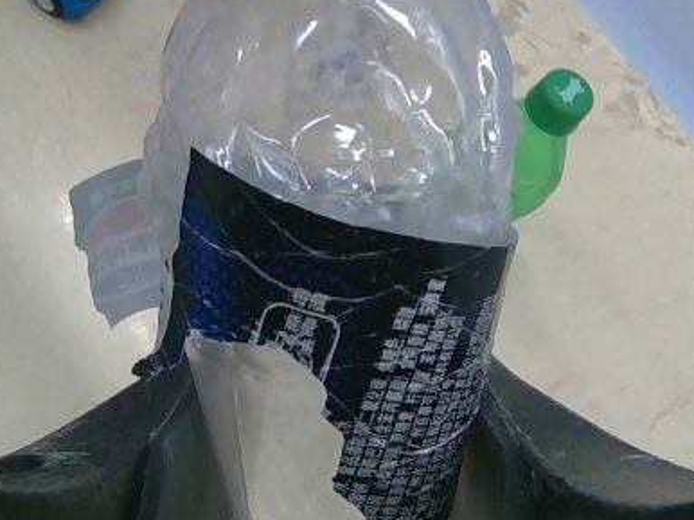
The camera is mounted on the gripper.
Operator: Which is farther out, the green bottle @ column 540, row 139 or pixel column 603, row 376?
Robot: pixel column 603, row 376
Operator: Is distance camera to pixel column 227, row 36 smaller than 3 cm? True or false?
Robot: False.
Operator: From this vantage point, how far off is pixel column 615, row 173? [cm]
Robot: It's 55.6 cm away.
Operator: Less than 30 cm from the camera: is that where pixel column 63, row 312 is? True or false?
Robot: False.
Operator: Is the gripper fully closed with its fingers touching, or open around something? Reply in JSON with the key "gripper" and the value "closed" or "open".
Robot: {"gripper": "open"}
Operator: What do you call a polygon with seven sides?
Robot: A heptagon
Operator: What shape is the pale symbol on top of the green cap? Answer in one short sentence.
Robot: It is shaped like a star.
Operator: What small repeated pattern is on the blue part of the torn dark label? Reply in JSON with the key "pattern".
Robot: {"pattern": "dots"}
